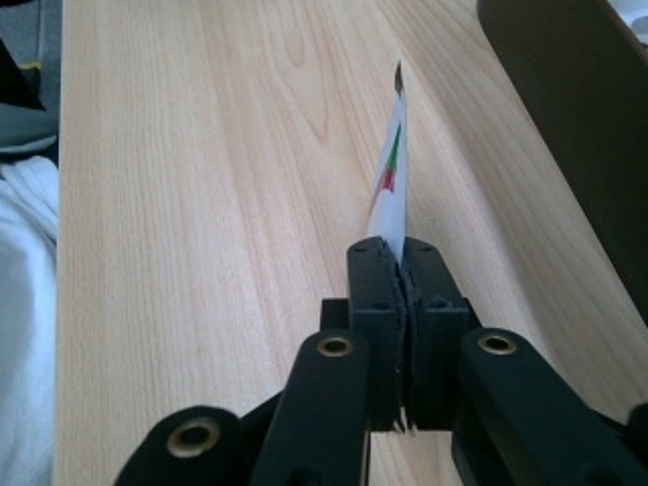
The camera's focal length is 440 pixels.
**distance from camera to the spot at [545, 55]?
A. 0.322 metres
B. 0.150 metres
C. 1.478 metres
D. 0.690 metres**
B.

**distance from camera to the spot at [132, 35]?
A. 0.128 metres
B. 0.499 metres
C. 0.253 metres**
C.

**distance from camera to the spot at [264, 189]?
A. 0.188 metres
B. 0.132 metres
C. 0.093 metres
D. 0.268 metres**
A.

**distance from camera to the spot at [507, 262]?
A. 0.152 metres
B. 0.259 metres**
A.

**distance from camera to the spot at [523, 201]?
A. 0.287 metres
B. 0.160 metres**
B.

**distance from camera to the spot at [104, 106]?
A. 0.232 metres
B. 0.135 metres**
A.

